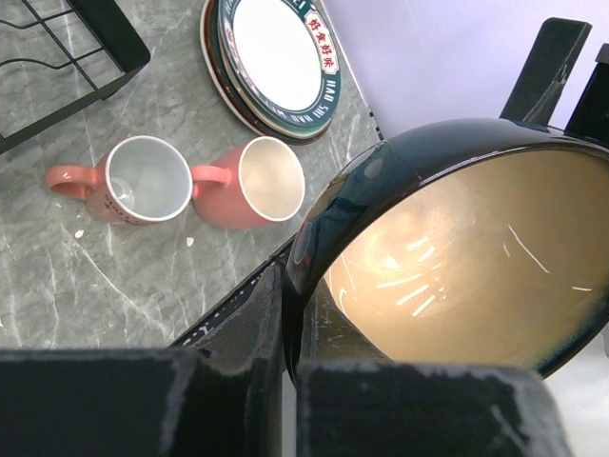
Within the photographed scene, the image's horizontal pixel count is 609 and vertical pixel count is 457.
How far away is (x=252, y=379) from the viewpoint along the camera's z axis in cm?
4.7

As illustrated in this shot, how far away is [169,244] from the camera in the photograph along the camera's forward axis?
1.377 feet

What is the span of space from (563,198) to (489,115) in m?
0.600

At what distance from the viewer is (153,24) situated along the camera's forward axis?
0.442 metres

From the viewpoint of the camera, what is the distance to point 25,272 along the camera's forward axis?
1.080 feet

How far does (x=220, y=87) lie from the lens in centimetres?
45.7

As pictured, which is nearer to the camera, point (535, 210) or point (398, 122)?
point (535, 210)

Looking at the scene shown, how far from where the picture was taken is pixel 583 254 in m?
0.140

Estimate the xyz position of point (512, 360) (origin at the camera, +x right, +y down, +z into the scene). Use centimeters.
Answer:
(8.3, 5.2, 15.9)

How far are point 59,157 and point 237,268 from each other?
207mm

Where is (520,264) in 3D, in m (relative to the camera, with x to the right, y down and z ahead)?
(0.082, 0.014, 0.152)

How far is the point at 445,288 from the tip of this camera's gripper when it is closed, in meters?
0.058

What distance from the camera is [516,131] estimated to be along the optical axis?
100 mm

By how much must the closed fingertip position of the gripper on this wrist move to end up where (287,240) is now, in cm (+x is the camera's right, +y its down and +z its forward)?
(-2.0, -0.3, 38.6)

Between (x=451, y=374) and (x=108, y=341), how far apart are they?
390 millimetres

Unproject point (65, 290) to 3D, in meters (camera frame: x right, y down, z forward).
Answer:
(-0.200, 0.052, 0.347)

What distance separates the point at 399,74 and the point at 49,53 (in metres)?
0.534

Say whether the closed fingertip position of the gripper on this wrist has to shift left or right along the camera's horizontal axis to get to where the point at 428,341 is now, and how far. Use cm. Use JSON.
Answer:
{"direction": "right", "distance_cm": 5.1}

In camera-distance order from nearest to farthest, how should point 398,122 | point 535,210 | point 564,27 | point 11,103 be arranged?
point 535,210
point 564,27
point 11,103
point 398,122

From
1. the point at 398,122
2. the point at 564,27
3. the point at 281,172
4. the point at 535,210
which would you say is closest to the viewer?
the point at 535,210

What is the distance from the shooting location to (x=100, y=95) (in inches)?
13.48

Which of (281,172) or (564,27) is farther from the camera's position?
(281,172)

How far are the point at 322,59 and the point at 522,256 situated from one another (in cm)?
48.9

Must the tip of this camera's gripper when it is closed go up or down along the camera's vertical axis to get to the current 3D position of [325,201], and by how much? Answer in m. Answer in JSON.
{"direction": "up", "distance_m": 0.026}

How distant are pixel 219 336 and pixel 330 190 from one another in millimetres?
52

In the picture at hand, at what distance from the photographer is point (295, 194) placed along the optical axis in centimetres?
41.9

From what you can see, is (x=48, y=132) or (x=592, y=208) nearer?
(x=592, y=208)
